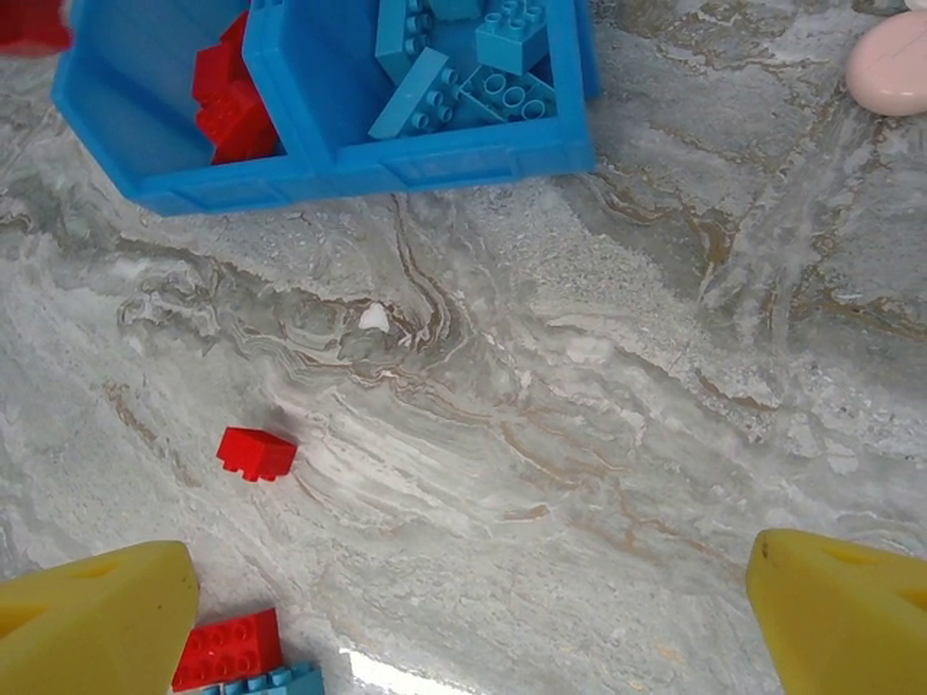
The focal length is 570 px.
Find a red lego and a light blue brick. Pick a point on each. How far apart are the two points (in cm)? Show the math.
Red lego: at (252, 452), depth ≈ 32.7 cm
Light blue brick: at (423, 102), depth ≈ 33.5 cm
Difference in the image plane ≈ 22.9 cm
Depth difference = 33.5 − 32.7 = 0.8 cm
Straight-line distance = √(difference in the image plane² + depth difference²) = √(22.9² + 0.8²) = 22.9 cm
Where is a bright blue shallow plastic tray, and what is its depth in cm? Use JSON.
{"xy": [120, 90], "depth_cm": 36.2}
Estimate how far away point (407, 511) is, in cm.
31.9
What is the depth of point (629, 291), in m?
0.30
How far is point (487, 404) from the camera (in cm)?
31.6
